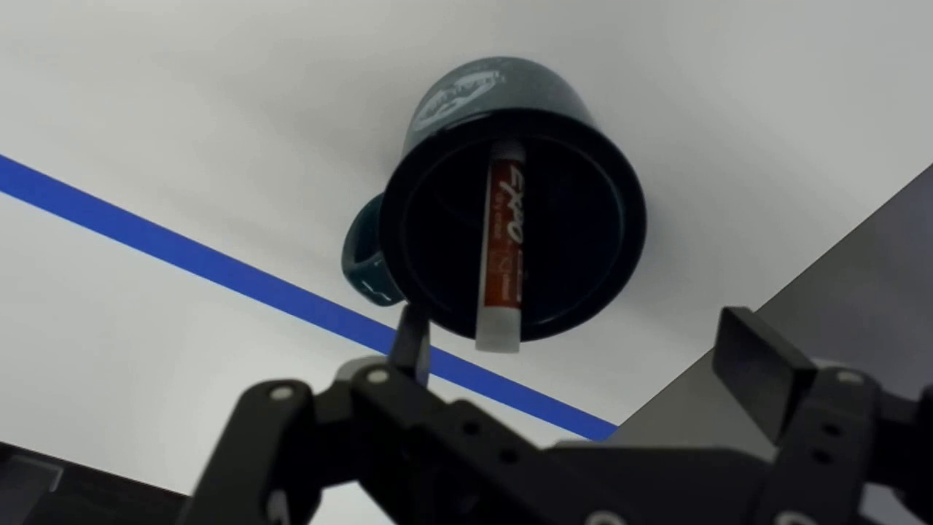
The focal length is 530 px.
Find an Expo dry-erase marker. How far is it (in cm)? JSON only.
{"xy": [501, 240], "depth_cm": 21.8}
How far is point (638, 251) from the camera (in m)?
0.207
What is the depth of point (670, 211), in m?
0.299
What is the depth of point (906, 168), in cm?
28.5
